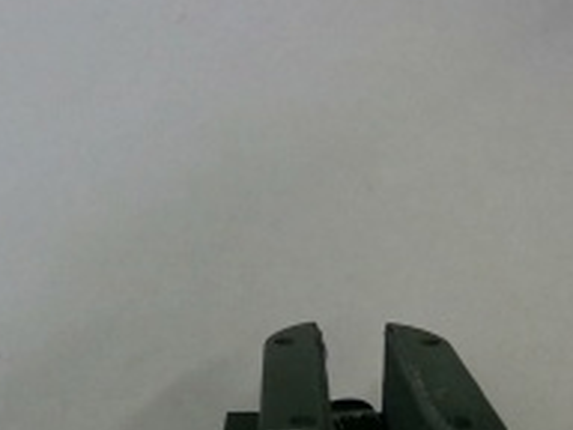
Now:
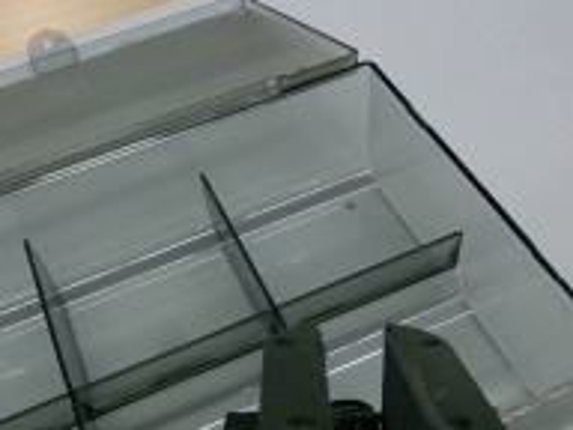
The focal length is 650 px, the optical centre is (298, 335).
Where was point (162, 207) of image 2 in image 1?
out of view
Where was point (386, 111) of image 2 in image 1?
out of view
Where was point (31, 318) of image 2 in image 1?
out of view
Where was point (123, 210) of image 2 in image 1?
out of view
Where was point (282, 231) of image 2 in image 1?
out of view
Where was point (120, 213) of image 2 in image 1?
out of view
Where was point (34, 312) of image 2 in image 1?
out of view
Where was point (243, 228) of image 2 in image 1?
out of view
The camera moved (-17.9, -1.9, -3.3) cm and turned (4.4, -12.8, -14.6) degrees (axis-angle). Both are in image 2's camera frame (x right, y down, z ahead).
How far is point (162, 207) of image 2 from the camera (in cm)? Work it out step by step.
In image 1: out of view, so can't triangulate
Depth ≈ 23.3 cm
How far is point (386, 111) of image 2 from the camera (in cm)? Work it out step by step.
In image 1: out of view, so can't triangulate
Depth ≈ 20.4 cm
